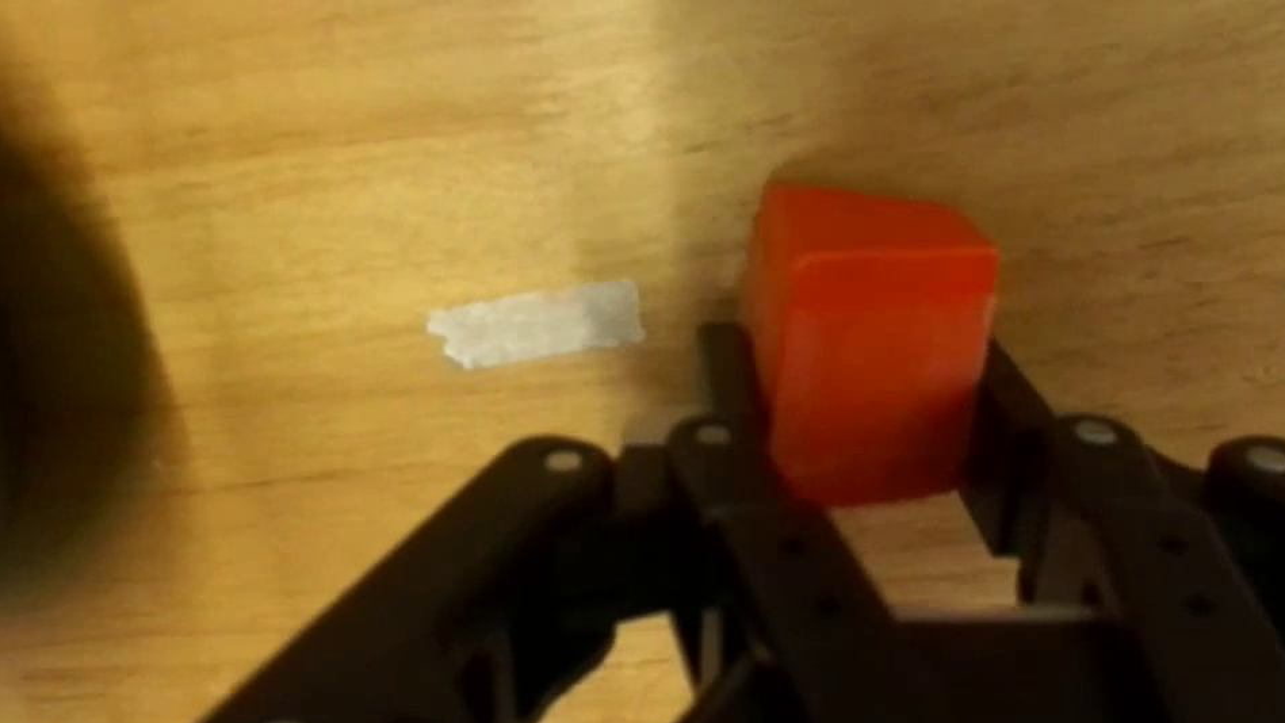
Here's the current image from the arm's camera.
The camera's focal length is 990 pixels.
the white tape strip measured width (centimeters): 1.3
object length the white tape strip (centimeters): 4.0
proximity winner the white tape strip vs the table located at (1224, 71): table
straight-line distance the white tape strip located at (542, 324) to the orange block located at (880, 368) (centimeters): 7.2
